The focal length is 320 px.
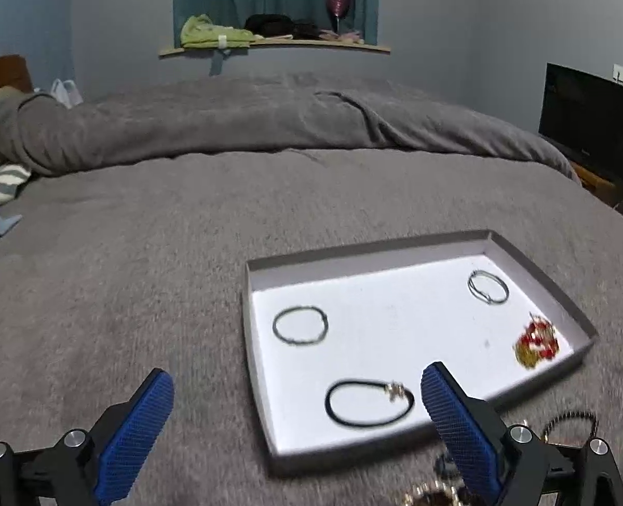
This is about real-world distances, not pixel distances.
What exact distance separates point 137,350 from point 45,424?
10.9 centimetres

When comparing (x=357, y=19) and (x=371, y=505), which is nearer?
(x=371, y=505)

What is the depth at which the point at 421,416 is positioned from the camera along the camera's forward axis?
0.190 meters

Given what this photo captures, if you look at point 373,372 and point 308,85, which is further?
point 308,85

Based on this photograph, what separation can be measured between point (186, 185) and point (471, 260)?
47.3cm

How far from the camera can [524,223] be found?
44.9cm

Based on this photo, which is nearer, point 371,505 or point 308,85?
point 371,505

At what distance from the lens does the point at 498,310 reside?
27.6 centimetres

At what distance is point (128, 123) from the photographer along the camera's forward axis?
2.211 ft

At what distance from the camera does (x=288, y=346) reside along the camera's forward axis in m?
0.249

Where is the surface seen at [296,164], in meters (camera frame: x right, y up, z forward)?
(-0.030, 0.178, 0.628)

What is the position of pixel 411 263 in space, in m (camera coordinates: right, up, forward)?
(0.109, -0.010, 0.337)

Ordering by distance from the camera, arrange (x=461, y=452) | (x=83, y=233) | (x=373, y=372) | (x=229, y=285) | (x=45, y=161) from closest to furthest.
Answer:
(x=461, y=452), (x=373, y=372), (x=229, y=285), (x=83, y=233), (x=45, y=161)

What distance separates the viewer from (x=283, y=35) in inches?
74.40

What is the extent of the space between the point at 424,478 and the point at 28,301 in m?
0.441

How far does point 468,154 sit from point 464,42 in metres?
2.099

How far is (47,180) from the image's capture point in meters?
0.625

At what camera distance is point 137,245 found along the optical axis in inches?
14.74

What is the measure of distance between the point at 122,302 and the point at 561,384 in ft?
1.391

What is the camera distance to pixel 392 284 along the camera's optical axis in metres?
0.315

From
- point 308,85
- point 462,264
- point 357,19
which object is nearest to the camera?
point 462,264

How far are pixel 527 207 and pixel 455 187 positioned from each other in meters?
0.152

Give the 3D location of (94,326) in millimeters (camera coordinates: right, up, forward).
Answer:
(-212, -67, 254)
